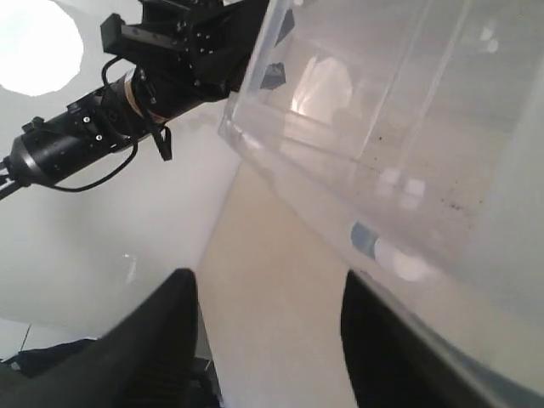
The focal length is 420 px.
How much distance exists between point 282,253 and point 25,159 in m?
0.327

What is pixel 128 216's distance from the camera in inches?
33.78

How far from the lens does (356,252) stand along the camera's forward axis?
42.2cm

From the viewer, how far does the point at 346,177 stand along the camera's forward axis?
19.35 inches

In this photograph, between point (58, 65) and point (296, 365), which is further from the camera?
point (58, 65)

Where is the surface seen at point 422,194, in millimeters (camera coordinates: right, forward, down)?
(131, 366, 7)

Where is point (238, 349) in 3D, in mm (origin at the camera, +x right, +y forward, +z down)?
(-46, 596, 232)

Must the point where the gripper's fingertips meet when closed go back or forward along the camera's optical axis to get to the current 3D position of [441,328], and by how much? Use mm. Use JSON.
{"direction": "forward", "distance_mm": 176}

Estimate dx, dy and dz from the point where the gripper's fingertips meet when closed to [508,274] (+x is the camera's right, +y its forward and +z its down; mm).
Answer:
(150, 146, 24)

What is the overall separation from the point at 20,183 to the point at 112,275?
0.519 metres

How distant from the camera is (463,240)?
12.11 inches

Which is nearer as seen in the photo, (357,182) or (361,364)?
(361,364)

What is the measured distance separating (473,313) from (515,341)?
3.4 centimetres

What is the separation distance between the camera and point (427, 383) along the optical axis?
0.212ft

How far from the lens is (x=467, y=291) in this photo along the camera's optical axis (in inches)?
11.37

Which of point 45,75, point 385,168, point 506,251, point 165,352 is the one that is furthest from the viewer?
point 45,75

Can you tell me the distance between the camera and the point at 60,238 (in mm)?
822

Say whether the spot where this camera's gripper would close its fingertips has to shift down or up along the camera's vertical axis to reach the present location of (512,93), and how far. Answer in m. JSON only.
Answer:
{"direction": "up", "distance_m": 0.101}

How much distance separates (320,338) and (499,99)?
273 millimetres

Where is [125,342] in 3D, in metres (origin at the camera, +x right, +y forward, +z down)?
(-0.027, 0.078, 0.029)

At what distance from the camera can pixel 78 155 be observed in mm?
406

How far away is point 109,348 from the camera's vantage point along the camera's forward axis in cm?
7.7

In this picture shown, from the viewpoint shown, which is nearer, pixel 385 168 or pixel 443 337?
pixel 443 337

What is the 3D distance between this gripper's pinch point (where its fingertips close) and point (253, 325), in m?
0.486

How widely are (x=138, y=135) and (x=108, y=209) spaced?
49.1cm

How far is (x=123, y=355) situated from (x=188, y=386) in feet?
0.120

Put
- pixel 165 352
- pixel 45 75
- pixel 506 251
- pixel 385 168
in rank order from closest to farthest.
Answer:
pixel 165 352 → pixel 506 251 → pixel 385 168 → pixel 45 75
